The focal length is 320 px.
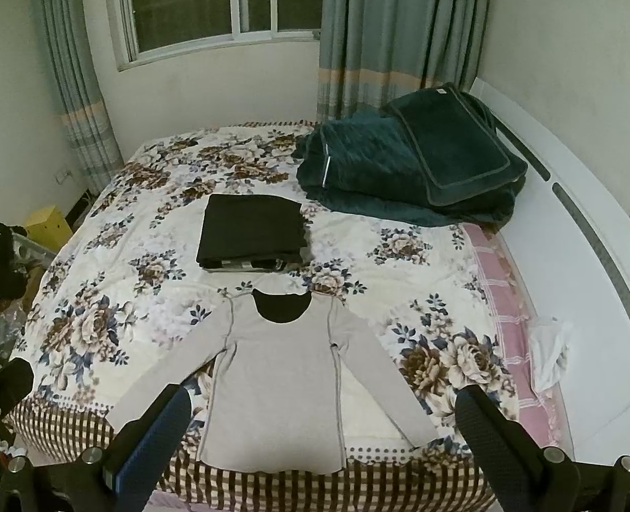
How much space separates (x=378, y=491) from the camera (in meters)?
0.463

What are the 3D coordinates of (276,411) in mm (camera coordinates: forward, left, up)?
(579, 81, -313)

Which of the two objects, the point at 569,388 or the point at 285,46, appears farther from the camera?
the point at 285,46

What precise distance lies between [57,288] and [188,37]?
154.2 centimetres

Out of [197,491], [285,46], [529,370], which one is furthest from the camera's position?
[285,46]

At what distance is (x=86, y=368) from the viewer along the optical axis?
62.9 cm

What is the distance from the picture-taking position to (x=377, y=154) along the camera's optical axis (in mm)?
1010

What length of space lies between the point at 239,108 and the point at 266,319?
4.515 ft

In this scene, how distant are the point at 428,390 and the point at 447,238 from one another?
535 mm

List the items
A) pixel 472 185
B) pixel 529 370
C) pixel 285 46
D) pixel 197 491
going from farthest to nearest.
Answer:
pixel 285 46 > pixel 472 185 > pixel 529 370 > pixel 197 491

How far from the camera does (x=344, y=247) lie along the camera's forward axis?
93.0cm

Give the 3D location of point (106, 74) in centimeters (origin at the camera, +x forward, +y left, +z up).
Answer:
(138.7, 128.2, 117.6)

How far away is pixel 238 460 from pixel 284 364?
0.773ft

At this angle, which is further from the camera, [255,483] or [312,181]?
[312,181]

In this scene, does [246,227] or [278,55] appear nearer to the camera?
[246,227]

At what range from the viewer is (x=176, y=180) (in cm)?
117.7

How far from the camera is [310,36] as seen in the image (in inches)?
53.04

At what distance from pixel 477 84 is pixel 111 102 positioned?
83.23 inches

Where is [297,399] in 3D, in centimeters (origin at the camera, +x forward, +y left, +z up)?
(60.0, 3.7, -29.3)

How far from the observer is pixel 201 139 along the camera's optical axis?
142.3 centimetres

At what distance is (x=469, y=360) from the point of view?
669 mm

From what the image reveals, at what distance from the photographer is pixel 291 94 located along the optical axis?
1570 millimetres

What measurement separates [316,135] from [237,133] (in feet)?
1.728
